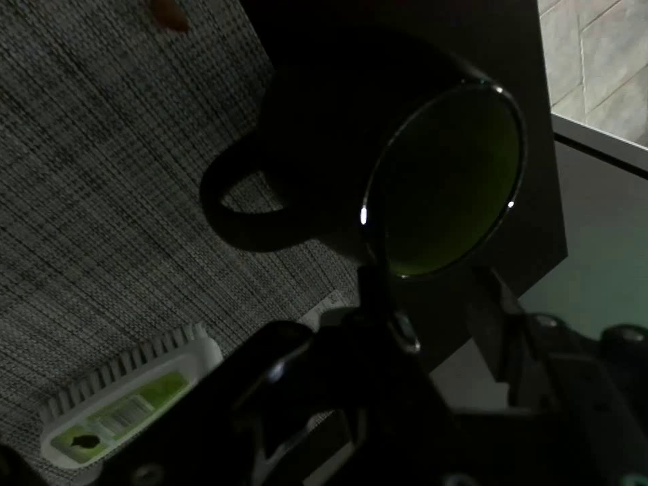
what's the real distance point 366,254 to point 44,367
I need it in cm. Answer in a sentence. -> A string stretched from point 366,254 to point 44,367 would measure 19.5 cm.
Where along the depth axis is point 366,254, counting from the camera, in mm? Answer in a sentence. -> The distance from the camera to point 366,254 is 202 mm.
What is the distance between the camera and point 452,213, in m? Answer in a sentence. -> Point 452,213 sits 0.217 m from the camera.
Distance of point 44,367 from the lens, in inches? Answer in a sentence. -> The distance from the camera to point 44,367 is 10.8 in.
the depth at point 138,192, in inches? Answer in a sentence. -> The estimated depth of point 138,192 from the camera is 9.8 in.
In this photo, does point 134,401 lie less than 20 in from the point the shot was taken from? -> yes
